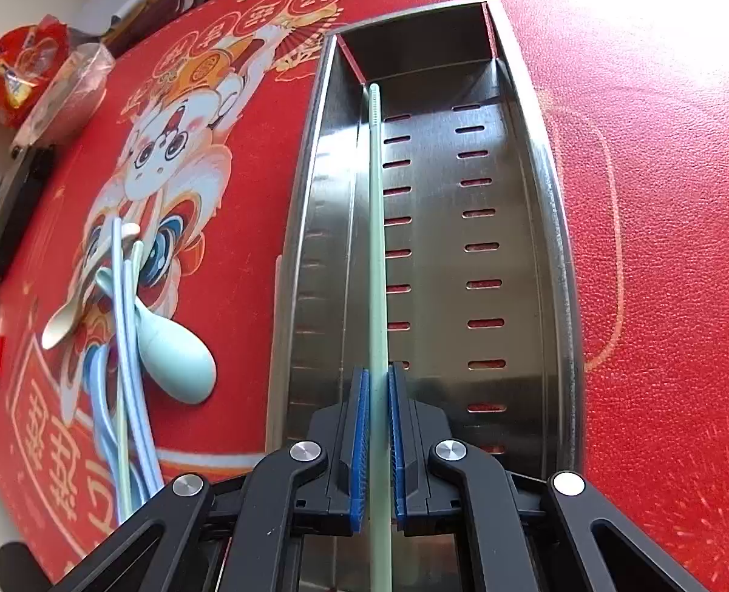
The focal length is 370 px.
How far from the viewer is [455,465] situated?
0.07 meters

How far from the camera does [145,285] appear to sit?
226 mm

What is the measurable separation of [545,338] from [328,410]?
0.08 m

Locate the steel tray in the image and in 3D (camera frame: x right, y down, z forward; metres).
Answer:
(541, 178), at (0.056, -0.037, 0.105)

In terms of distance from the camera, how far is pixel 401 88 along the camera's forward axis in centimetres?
18.9

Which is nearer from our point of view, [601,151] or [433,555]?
[433,555]

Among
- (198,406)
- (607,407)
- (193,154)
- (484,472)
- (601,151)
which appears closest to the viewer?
(484,472)

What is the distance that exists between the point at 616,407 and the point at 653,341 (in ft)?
0.10

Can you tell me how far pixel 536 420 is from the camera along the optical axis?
4.72 inches

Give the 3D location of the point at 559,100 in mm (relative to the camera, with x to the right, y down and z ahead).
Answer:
(98, -99, 152)

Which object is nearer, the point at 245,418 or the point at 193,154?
the point at 245,418

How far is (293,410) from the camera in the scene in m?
0.12

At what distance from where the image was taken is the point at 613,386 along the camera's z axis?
11.3cm

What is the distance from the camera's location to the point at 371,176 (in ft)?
0.51

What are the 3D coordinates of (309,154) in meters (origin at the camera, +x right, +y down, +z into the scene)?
(-0.022, -0.057, 0.143)

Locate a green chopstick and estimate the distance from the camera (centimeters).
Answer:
(377, 227), 14.3 centimeters

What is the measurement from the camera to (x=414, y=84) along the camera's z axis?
0.614 ft

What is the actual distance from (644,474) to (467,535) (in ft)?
0.30

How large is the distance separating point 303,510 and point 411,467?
0.083 ft
